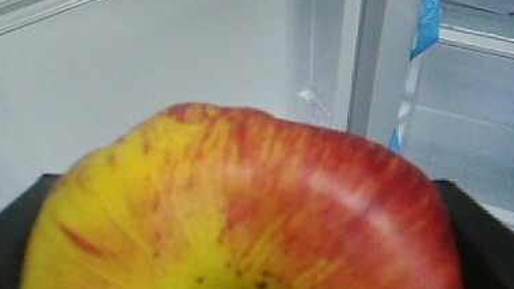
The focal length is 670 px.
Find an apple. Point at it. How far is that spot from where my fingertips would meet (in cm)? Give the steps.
Where the fingertips would meet: pixel (251, 228), depth ≈ 12.0 cm
Apple: pixel (235, 255), depth ≈ 9.2 cm
Forward = object depth - fingertip depth = 9.2 - 12.0 = -2.8 cm
Right of the fingertips ≈ -0.2 cm
Down from the fingertips ≈ -0.3 cm
Total distance = √(forward² + right² + down²) = √((-2.8)² + (-0.2)² + (-0.3)²) = 2.8 cm
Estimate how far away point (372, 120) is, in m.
0.745
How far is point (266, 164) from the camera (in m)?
0.093
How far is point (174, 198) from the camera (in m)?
0.096
